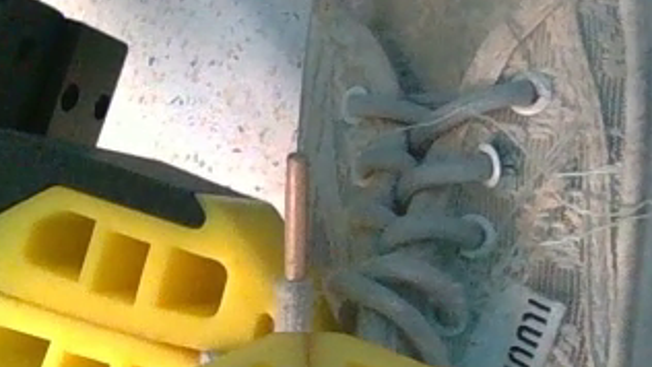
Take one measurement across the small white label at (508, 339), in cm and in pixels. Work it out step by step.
Real size ≈ 1.4 cm
Endpoints: (477, 327), (547, 354)
Apparent size = √((547 - 477)² + (354 - 327)²) = 75 px
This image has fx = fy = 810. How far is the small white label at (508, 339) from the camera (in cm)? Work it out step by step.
Distance = focal length · real size / apparent size = 810 · 1.4 / 75 = 15.1 cm
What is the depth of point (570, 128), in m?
0.156
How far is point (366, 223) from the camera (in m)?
0.172
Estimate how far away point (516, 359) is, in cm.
15.2
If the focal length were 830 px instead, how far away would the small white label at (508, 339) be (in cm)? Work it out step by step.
Distance = focal length · real size / apparent size = 830 · 1.4 / 75 = 15.5 cm
